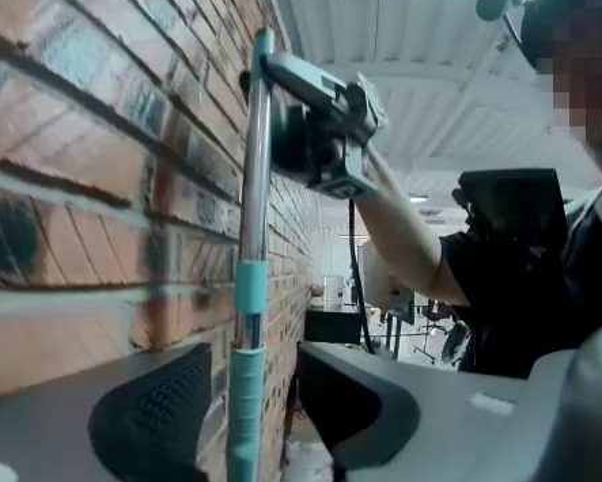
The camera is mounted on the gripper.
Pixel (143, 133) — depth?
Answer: 123 millimeters
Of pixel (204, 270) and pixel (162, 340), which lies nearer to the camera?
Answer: pixel (162, 340)
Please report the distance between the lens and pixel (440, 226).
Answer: 5290 millimeters
